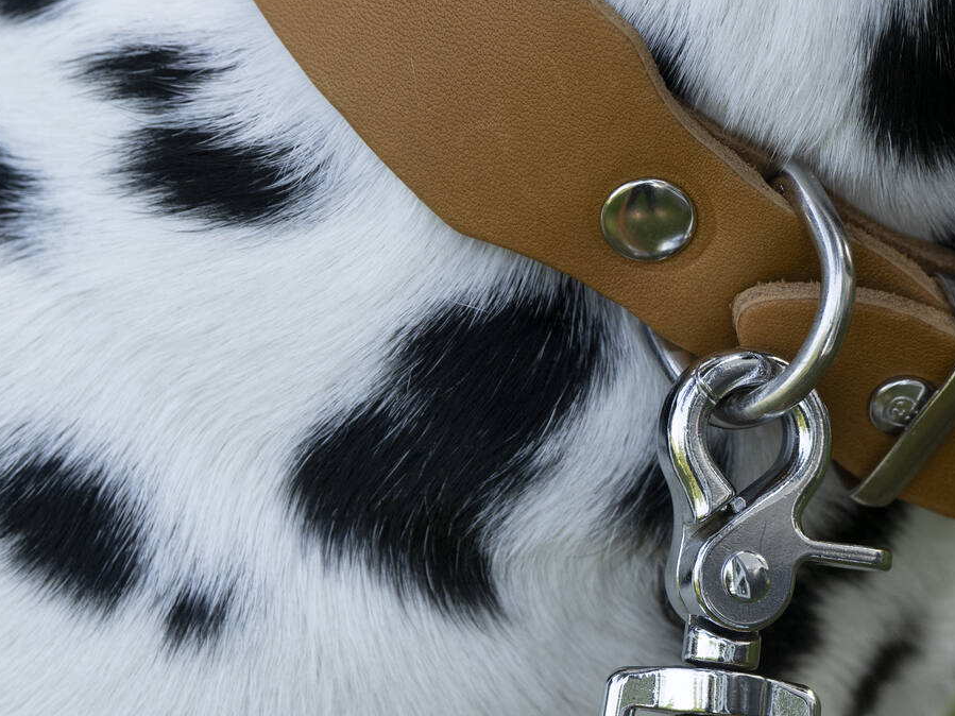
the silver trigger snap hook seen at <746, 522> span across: 3 cm
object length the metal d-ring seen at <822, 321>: 3 cm
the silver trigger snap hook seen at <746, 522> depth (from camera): 41 cm
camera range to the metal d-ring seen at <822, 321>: 40 cm
